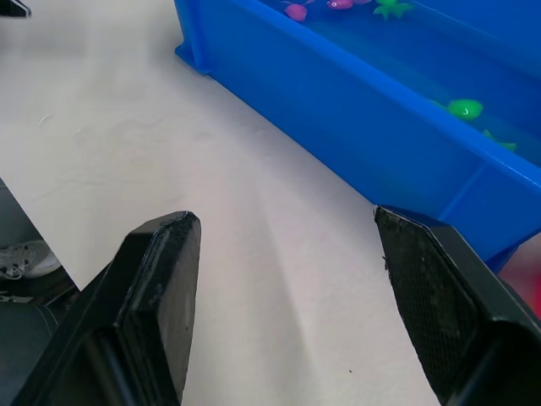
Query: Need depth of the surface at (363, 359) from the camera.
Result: The camera is separated from the surface at (363, 359) by 15.9 cm.
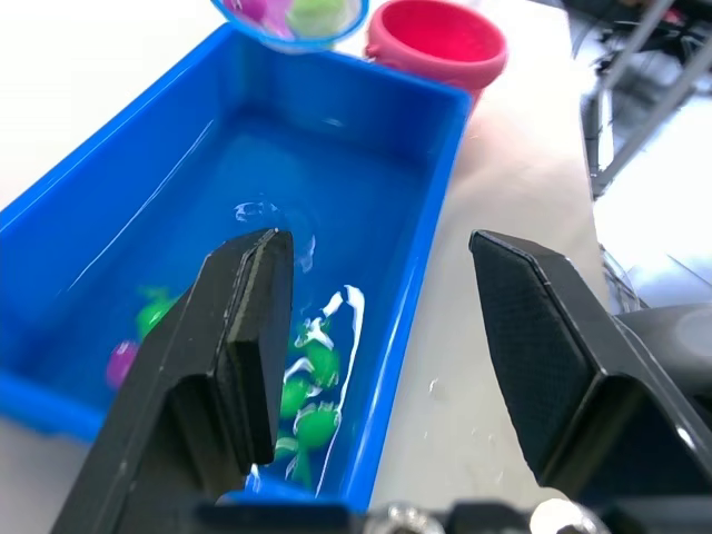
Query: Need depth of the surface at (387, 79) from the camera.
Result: The camera is separated from the surface at (387, 79) by 31.7 cm.
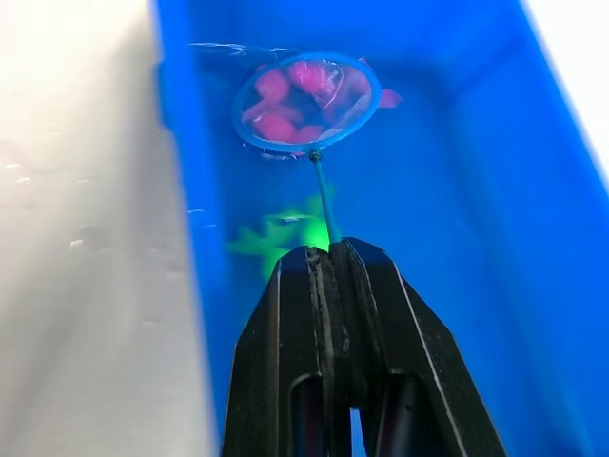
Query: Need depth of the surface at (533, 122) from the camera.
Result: The camera is separated from the surface at (533, 122) by 19.9 cm.
